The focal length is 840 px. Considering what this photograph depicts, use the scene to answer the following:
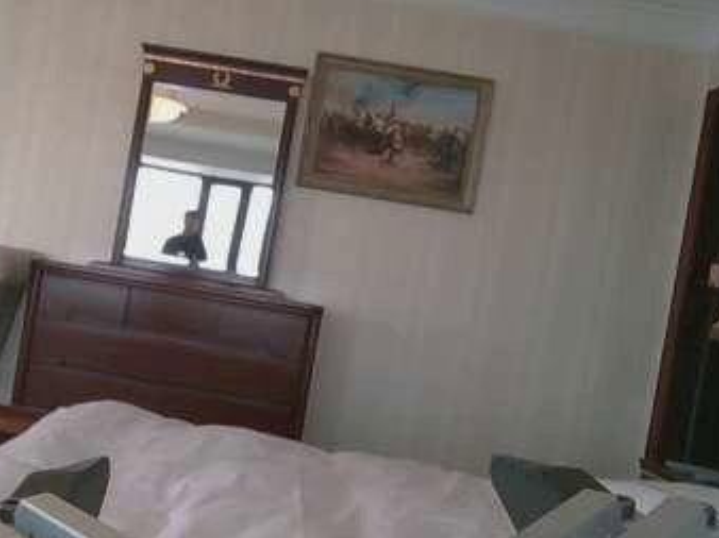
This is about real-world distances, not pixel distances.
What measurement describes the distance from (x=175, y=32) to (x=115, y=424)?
98.60 inches

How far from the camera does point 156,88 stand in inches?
141.23

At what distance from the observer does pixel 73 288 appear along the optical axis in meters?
3.133

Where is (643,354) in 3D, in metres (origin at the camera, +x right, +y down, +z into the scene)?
(1.237, 0.376, 3.862)

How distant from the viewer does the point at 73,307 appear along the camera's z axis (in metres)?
3.130

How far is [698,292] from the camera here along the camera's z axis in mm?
3728

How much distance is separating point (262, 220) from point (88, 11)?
1.201 metres

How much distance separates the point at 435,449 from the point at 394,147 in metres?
1.339

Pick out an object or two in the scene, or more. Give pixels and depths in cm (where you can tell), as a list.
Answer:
- mirror (207, 164)
- dark dresser (169, 343): 316.1 cm

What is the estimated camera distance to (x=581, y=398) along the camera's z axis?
12.550ft

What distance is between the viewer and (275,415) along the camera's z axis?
319.7 centimetres

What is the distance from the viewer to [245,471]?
1.334 m

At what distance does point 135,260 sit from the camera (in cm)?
357.7

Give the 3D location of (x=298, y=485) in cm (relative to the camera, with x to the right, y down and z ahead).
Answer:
(-9.8, 34.5, 132.7)

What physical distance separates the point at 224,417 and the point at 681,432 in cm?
193.3
